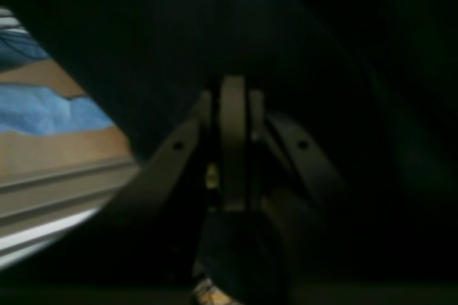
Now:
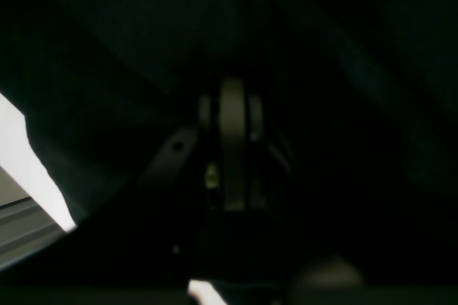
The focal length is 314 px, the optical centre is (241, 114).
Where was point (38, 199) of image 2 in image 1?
hidden
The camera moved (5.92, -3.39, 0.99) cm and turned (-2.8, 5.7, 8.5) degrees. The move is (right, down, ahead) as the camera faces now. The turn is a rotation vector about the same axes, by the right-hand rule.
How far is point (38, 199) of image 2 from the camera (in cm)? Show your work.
In image 1: hidden, so can't triangulate
Estimated depth ≈ 21.8 cm
